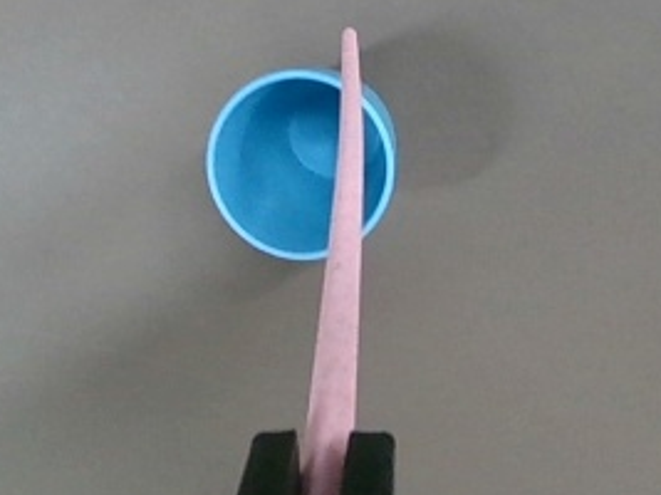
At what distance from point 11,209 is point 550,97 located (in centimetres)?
29.4

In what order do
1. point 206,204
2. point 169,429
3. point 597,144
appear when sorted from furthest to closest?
1. point 169,429
2. point 206,204
3. point 597,144

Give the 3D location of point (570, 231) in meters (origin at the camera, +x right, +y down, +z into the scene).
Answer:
(0.123, -0.009, 0.486)

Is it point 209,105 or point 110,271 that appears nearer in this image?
point 209,105

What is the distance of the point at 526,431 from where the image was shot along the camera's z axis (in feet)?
1.704

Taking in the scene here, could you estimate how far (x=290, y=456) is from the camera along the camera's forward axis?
156 mm

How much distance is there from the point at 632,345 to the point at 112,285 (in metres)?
0.278

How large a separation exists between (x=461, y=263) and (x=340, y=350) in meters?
0.327

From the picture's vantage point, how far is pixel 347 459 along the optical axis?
0.503 ft

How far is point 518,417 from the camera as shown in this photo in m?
0.518

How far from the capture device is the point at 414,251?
19.74 inches

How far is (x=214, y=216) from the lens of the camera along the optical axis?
513 mm

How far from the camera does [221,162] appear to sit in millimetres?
418

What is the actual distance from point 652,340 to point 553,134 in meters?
0.120

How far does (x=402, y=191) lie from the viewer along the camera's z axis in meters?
0.494

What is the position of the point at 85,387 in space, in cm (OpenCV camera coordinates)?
(-13.5, 7.6, 55.2)

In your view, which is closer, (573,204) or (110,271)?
(573,204)

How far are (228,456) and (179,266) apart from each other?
11.1cm

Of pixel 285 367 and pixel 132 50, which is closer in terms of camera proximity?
pixel 132 50

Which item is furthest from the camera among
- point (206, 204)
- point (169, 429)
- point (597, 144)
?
point (169, 429)

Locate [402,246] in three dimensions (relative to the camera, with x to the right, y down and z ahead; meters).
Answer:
(0.038, -0.001, 0.502)

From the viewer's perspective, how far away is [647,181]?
47.3 centimetres

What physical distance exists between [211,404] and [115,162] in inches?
5.62
